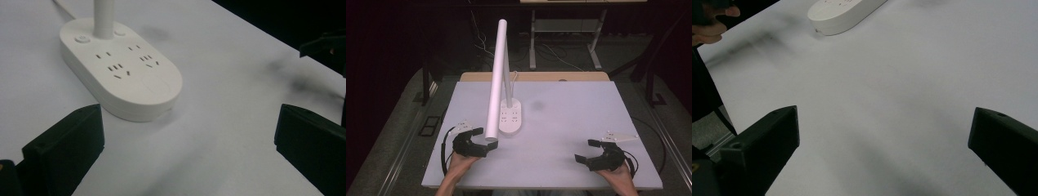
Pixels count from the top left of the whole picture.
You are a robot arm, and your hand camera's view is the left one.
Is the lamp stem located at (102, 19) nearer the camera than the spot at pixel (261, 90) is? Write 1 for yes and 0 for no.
1
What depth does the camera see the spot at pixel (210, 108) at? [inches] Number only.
9.5
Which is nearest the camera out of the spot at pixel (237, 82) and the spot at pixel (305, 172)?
spot at pixel (305, 172)
